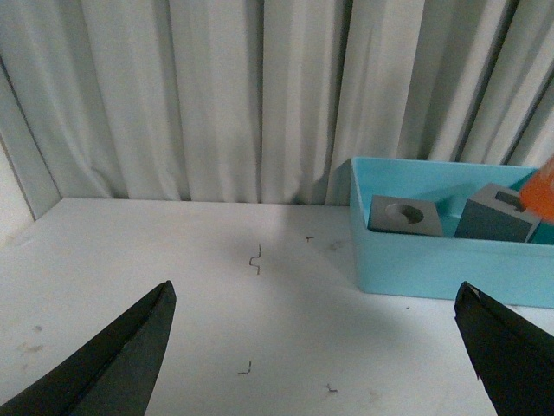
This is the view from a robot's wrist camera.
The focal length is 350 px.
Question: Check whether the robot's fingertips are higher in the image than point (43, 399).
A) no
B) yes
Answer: B) yes

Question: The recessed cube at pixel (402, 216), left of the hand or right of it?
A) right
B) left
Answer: A) right

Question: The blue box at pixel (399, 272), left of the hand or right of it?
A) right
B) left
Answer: A) right

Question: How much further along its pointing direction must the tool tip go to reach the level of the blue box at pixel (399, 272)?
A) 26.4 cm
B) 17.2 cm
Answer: A) 26.4 cm

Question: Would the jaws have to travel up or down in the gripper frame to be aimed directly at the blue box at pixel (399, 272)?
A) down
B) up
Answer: A) down

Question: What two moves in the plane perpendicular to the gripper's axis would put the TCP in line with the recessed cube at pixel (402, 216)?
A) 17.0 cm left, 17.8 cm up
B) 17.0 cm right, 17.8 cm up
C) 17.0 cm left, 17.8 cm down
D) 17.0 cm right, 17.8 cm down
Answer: D) 17.0 cm right, 17.8 cm down

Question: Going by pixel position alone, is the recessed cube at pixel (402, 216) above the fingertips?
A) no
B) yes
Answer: B) yes

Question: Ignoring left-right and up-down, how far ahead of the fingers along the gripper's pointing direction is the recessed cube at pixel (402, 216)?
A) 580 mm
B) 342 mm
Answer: B) 342 mm

